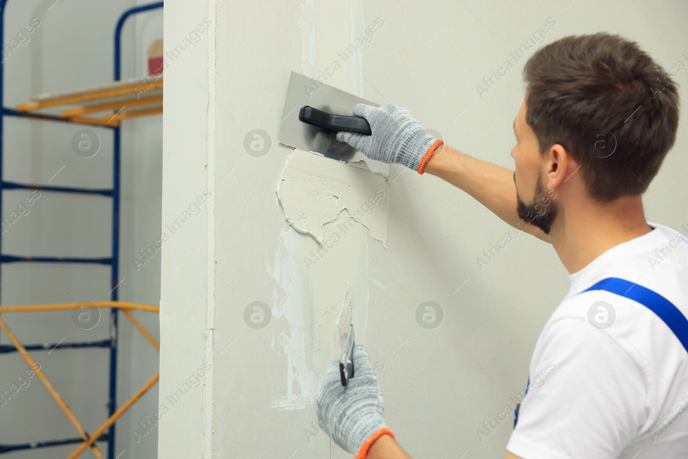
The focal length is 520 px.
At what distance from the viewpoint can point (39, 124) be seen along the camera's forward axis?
2600 mm

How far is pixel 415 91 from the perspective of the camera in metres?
1.53

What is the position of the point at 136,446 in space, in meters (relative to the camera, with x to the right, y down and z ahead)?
(-1.12, 1.18, 2.82)

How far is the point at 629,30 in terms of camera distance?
2.55m

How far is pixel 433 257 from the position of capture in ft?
5.15

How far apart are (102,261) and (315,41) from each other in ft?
6.26

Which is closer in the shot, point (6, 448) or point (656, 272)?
point (656, 272)

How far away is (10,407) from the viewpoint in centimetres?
244

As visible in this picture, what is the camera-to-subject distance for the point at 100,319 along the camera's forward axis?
2699mm

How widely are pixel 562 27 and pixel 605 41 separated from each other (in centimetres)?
131

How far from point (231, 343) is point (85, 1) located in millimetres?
2524

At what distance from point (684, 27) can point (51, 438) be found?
4094 mm

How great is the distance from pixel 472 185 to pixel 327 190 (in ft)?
1.38

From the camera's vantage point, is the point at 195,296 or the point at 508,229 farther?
the point at 508,229

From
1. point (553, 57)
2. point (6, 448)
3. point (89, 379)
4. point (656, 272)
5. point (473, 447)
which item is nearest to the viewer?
point (656, 272)

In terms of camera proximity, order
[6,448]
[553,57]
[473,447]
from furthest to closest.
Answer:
[6,448] > [473,447] > [553,57]

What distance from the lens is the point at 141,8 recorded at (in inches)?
104

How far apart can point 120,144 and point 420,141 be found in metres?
1.97

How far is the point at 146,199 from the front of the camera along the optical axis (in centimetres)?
286

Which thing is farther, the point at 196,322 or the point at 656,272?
the point at 196,322

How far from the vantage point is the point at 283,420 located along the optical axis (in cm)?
117

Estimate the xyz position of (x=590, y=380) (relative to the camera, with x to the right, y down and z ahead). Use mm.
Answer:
(370, 226, 779)

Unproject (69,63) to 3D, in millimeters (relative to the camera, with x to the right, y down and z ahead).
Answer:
(-1430, -866, 2711)
